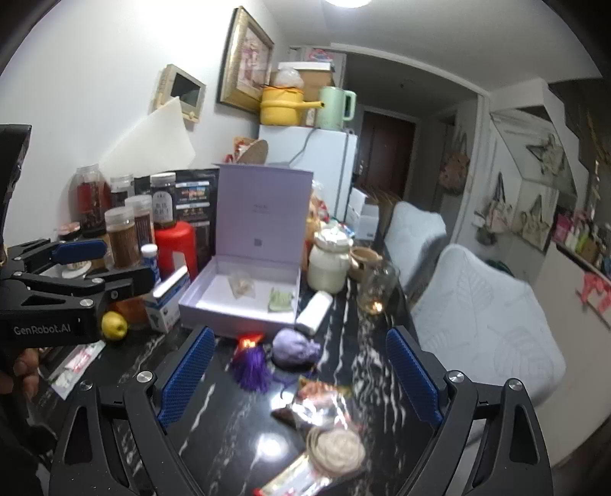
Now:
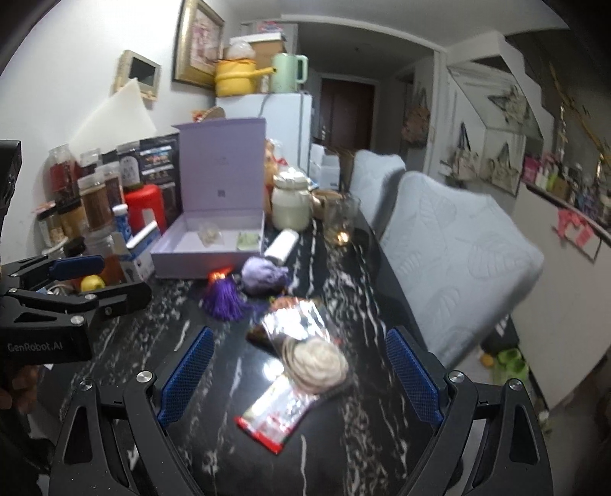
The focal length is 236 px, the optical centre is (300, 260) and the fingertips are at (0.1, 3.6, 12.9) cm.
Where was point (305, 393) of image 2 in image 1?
[322, 476]
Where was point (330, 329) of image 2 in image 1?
[353, 416]
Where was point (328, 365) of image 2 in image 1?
[347, 455]
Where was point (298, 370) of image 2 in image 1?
[319, 456]
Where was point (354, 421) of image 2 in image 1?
out of view
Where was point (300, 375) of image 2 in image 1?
[320, 460]
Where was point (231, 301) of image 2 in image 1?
[259, 373]
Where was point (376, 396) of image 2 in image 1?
[384, 481]
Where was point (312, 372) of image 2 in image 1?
[331, 461]
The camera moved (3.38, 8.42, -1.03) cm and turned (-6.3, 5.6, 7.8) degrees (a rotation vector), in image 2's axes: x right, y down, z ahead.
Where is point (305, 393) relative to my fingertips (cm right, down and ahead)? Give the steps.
Same point in image 1: (322, 476)
Lens distortion: too large to triangulate
Estimated depth: about 23.3 cm
Right of the camera: about 0.6 cm
Down from the camera: about 14.8 cm
Offset = (right, down, depth) - fingertips = (0.6, 14.8, 23.3) - (0.1, 3.6, 12.9) = (0.5, 11.2, 10.4) cm
Between the fingers? no
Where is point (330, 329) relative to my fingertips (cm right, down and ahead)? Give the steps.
Same point in image 1: (353, 416)
Lens distortion: too large to triangulate
Estimated depth: about 29.2 cm
Right of the camera: about 3.9 cm
Down from the camera: about 8.8 cm
Offset = (right, down, depth) - fingertips = (3.9, 8.8, 29.2) - (0.1, 3.6, 12.9) = (3.8, 5.2, 16.3) cm
Between the fingers? no
